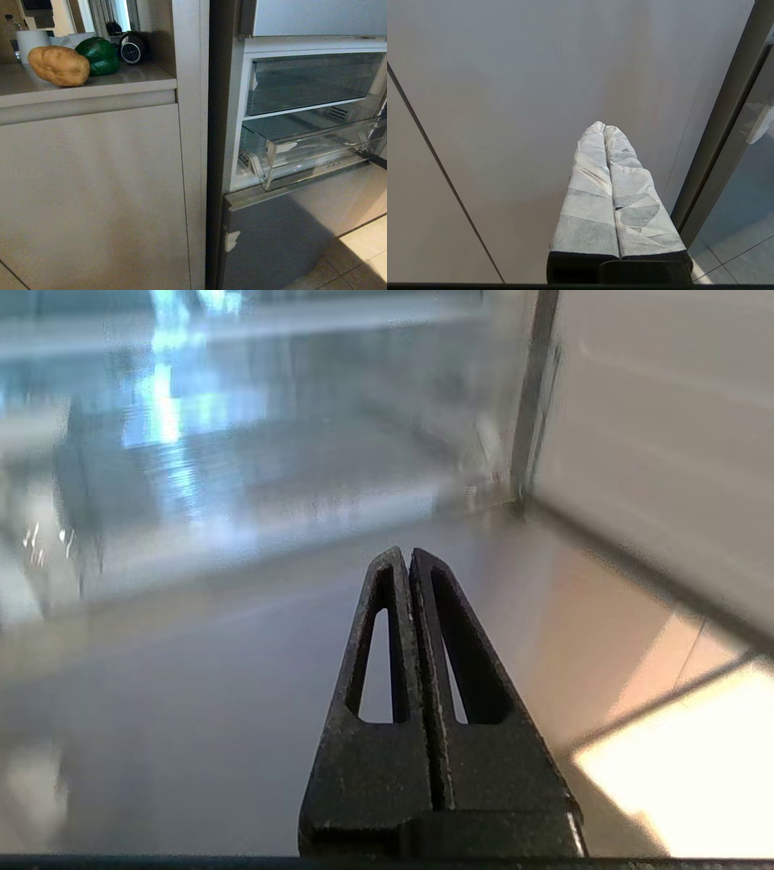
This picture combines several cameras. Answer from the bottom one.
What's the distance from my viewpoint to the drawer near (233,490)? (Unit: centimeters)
Estimated at 46cm.
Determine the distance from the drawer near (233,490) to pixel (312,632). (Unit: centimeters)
~15cm
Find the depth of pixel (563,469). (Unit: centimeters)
Its depth is about 49cm.
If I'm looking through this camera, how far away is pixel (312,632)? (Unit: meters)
It's about 0.50m away.
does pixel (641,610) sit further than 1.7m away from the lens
No
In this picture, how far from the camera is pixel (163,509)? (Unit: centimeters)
Looks like 44cm.
